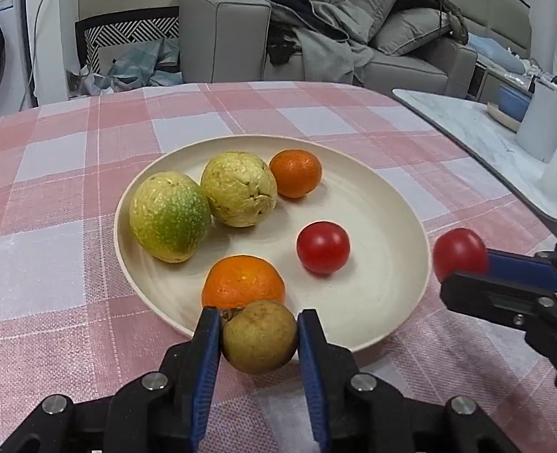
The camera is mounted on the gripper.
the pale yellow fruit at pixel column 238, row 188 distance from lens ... 19.0 centimeters
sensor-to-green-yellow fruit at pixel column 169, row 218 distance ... 16.6 centimeters
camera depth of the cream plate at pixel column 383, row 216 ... 24.2 centimeters
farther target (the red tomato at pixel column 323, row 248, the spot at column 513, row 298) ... the red tomato at pixel column 323, row 248
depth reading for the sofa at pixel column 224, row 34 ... 92.0 centimeters
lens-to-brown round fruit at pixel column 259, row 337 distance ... 10.7 centimeters
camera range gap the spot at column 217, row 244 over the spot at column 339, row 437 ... 14.1 centimeters
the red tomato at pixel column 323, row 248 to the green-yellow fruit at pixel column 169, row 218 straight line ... 8.5 centimeters
